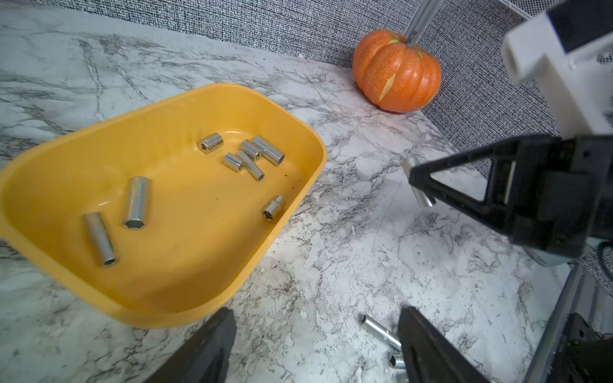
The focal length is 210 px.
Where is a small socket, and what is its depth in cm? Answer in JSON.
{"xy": [273, 209], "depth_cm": 24.0}
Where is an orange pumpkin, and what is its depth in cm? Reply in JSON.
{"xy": [397, 71], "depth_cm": 45.2}
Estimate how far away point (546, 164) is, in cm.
13.5
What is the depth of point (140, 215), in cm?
18.4
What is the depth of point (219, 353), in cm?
8.7
